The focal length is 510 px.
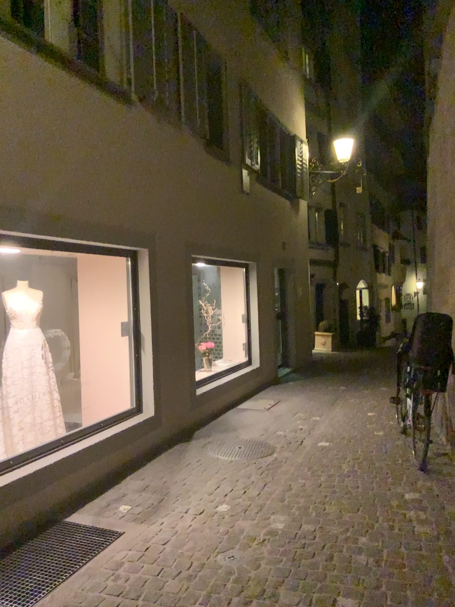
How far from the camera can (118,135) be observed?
185 inches

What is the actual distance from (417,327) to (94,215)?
9.41 feet

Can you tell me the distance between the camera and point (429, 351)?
4.14 metres

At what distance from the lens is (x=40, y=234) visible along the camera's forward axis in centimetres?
371

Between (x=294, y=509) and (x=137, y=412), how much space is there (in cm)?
197

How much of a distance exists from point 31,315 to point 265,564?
9.94ft

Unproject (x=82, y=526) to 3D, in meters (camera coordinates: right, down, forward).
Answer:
(-0.98, 1.57, 3.46)

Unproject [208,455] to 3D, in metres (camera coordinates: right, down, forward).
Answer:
(-0.17, 1.52, 4.86)

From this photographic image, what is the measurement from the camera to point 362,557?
9.53 ft

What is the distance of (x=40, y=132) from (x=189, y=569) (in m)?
3.11

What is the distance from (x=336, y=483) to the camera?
399cm

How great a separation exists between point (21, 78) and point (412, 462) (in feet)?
13.8

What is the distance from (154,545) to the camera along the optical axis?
3189 mm

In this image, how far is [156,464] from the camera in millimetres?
4602

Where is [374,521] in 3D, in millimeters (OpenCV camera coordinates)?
(970, 1473, 3312)

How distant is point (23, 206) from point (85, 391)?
71.4 inches

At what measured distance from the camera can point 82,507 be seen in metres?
3.77

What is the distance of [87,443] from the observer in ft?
13.7
